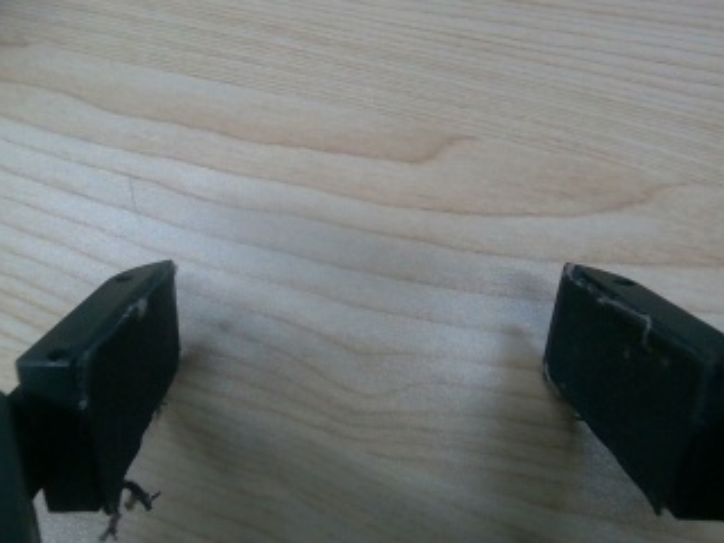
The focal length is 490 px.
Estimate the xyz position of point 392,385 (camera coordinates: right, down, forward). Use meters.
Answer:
(0.006, 0.024, 0.105)

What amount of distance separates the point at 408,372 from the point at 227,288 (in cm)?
4.5

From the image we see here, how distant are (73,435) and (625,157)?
14.6cm

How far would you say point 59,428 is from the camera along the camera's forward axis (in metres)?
0.058

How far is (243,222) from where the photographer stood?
0.120 meters

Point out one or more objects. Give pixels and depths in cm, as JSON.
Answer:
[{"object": "light wooden table", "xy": [378, 148], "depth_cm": 13.6}]

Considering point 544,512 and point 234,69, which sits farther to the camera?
point 234,69

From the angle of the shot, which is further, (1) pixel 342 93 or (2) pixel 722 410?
(1) pixel 342 93

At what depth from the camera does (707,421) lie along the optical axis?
0.065m

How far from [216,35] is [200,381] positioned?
11.2cm

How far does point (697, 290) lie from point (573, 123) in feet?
0.182

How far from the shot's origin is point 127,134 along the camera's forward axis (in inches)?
5.15

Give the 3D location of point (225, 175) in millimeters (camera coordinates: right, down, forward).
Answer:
(-36, -25, 127)

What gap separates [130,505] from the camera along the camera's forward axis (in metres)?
0.087

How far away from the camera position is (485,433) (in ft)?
0.336

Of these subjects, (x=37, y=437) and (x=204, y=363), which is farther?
(x=204, y=363)

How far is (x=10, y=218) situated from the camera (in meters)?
0.115

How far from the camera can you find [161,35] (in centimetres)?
15.1
